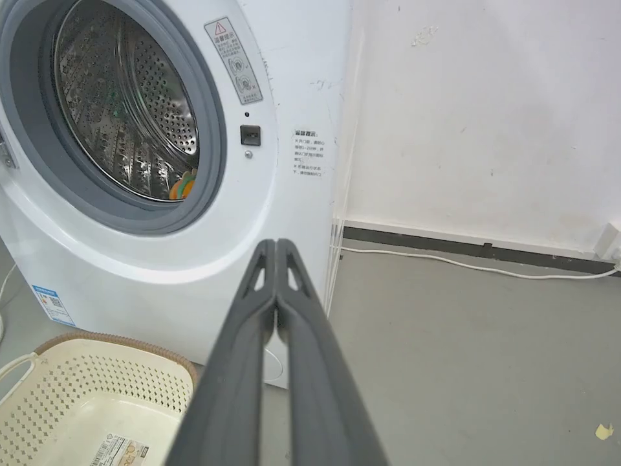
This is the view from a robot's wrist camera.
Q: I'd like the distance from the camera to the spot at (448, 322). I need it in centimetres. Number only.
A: 76.6
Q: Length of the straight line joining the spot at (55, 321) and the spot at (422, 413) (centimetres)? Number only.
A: 78.9
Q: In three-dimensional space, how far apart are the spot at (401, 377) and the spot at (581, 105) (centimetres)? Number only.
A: 67.8
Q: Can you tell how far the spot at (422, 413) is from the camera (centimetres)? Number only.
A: 59.3
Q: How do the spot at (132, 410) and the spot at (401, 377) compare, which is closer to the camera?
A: spot at (132, 410)
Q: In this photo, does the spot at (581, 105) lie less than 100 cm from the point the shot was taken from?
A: Yep
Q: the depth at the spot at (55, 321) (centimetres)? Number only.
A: 64.3
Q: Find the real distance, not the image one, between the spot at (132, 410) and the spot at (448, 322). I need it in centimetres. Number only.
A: 68.4
